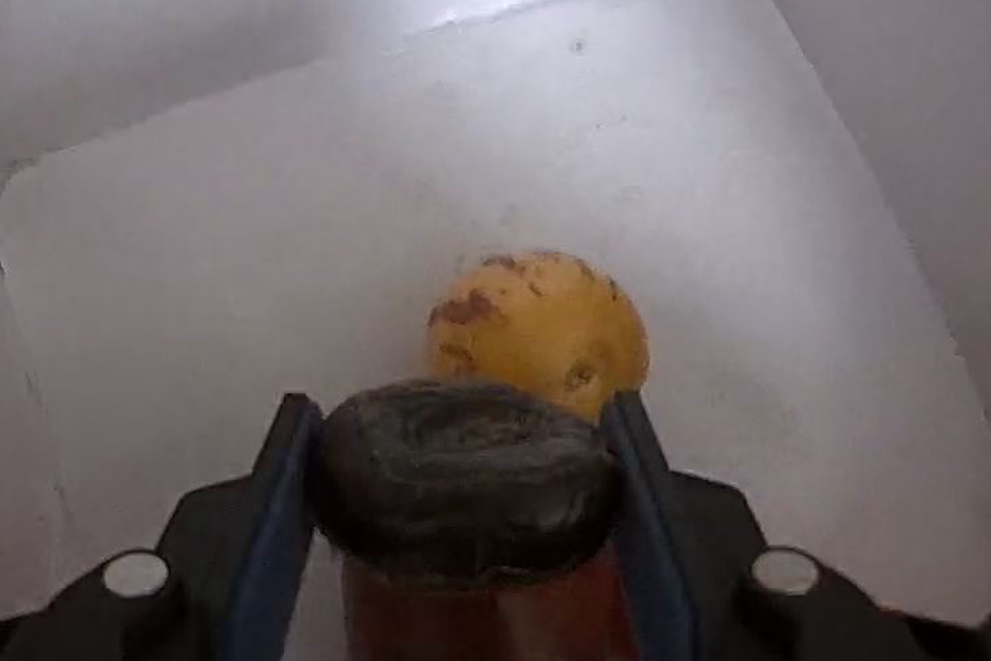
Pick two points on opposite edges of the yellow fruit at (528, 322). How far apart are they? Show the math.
True span ≈ 4.5 cm
Opposite edges: (441, 297), (649, 357)
Apparent span = sqrt((649 - 441)^2 + (357 - 297)^2) = 216 px
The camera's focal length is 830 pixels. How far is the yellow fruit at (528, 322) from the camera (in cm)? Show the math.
Distance from the camera = focal length * true span / apparent span = 830 * 4.5 / 216 = 17.3 cm
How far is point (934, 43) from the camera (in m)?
0.197
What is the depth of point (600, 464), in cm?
10.0
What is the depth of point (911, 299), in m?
0.221
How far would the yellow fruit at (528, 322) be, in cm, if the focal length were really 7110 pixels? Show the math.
Distance from the camera = focal length * true span / apparent span = 7110 * 4.5 / 216 = 148.1 cm
